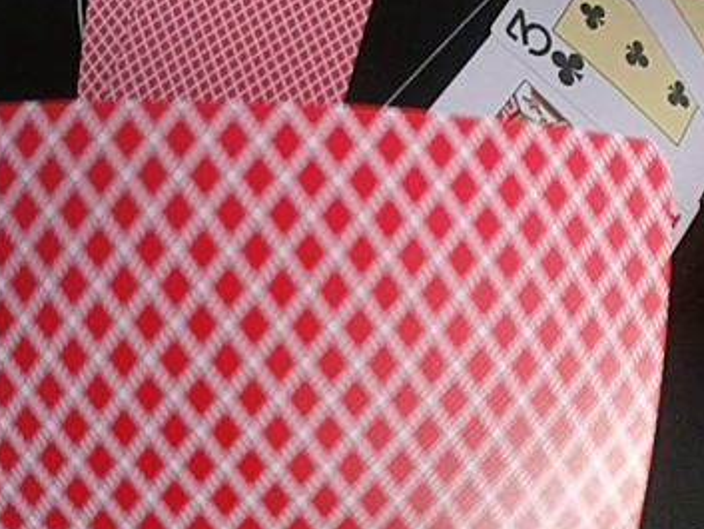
nearer to lens (point 176,346 / point 254,12) ... Point 176,346
depth to point 252,70 ... 17.9cm
point 264,242 ↔ point 338,354 distance ... 1.0cm
deeper object, point 156,500 vs point 651,94 ... Point 651,94
point 264,242 camera distance ... 4.9cm
camera-to-point 338,354 distance ... 5.0cm
